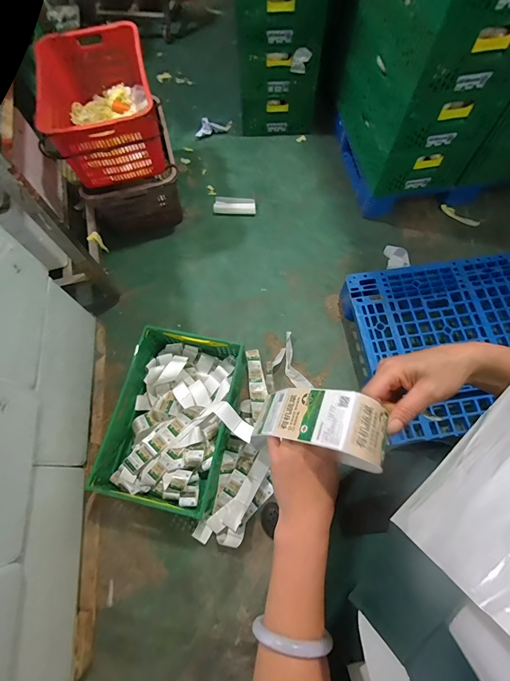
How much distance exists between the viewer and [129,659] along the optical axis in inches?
42.21

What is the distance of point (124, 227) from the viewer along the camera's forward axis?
1.60 meters

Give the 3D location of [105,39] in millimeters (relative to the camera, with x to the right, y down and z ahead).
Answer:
(-636, -1276, 1384)

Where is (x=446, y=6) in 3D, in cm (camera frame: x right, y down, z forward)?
(50.7, -88.4, 86.2)

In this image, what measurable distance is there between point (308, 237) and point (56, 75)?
1.30 meters

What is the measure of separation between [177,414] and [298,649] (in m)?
1.06

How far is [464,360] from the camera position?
31.1cm

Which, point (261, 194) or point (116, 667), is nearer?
point (116, 667)

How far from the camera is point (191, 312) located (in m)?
1.51

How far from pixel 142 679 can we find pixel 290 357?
119.4 centimetres

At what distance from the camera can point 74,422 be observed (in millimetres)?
1119

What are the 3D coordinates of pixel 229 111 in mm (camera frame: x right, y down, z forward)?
(-150, -1363, 1943)

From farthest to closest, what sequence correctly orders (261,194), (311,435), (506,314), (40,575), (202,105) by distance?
(202,105)
(261,194)
(506,314)
(40,575)
(311,435)

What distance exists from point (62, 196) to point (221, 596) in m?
1.77

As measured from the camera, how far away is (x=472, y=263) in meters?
1.33

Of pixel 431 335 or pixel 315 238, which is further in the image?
pixel 315 238

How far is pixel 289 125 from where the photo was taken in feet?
6.11

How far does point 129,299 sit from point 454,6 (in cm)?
143.6

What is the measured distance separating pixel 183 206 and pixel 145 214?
0.22m

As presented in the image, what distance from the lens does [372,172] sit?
4.663ft

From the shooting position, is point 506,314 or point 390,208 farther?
point 390,208

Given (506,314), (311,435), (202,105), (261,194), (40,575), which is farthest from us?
(202,105)

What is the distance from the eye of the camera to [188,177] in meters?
1.79
